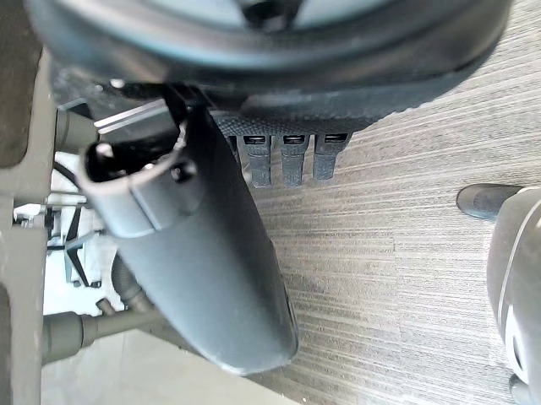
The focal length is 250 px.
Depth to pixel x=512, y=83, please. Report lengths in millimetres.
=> Pixel x=512, y=83 sits about 487 millimetres away.
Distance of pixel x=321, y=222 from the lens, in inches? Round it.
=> Depth: 28 inches.
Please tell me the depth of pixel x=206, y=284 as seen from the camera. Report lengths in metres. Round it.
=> It's roughly 0.06 metres from the lens.
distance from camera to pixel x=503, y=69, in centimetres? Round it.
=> Somewhere near 50 centimetres.
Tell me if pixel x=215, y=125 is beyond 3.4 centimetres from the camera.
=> Yep.
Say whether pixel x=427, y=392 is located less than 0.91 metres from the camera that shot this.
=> Yep.
